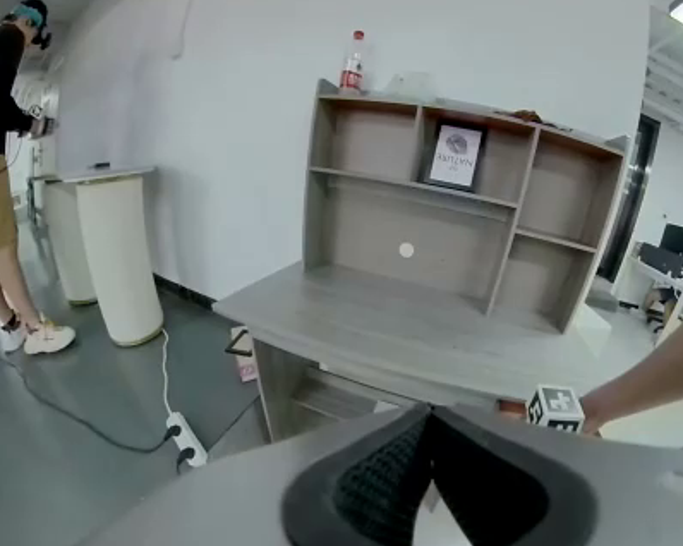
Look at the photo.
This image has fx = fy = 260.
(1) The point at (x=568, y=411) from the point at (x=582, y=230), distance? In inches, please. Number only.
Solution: 24.3
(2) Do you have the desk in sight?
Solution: Yes.
